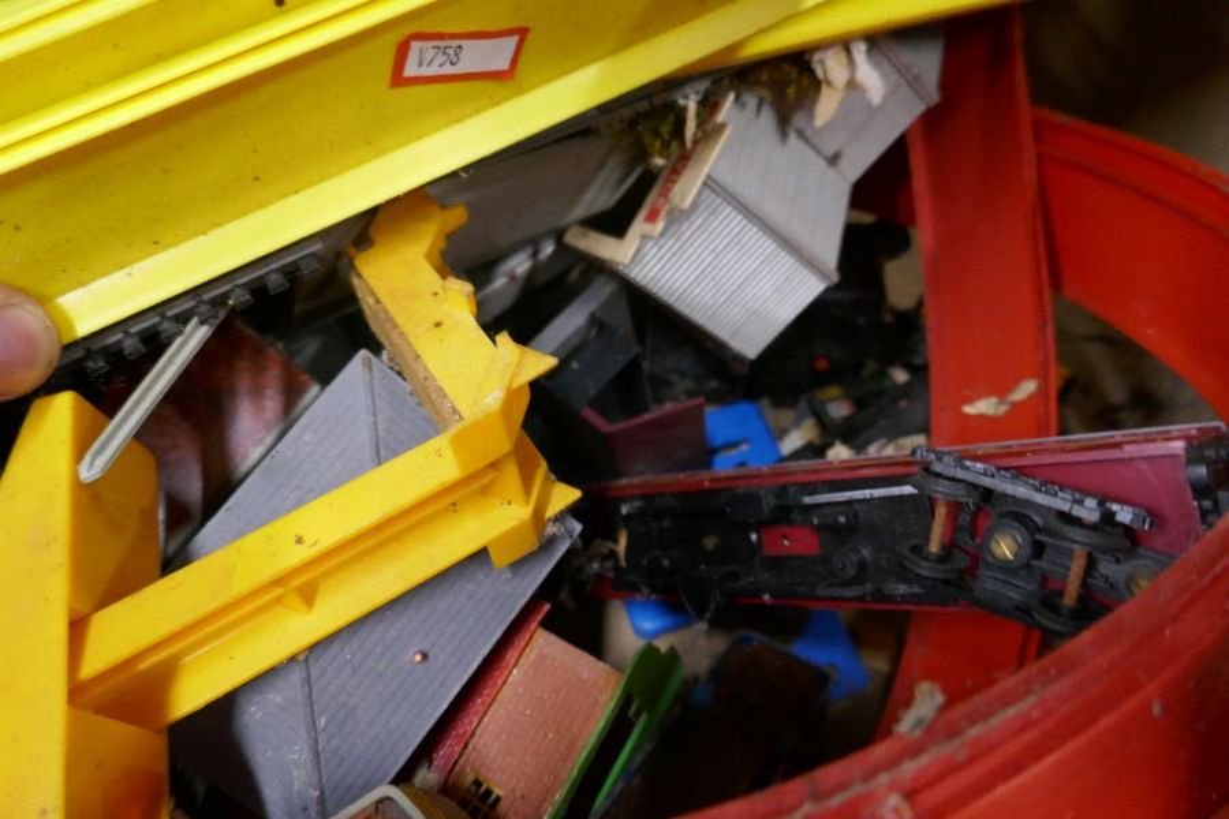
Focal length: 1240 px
**Tell me how far into the scene the white label with red border @ (458, 56) sits, measured from the camera.**
24.0 cm

**What is the distance between the camera and the blue plastic piece @ (832, 654)?**
33.7 cm

**Pixel (452, 296) is how far from the camera?**
24.4 cm

**From this vantage point, how far off is pixel (161, 695)?**
23.0 cm

**between pixel (703, 225) and pixel (362, 59) which is further from camera**
Pixel (703, 225)

**How much distance lies between the white label with red border @ (458, 56) and pixel (161, 695), point to point?**
13.3 cm

**Estimate the real-world distance between pixel (362, 59) and the blue plastic piece @ (832, 654).**
20.1 cm

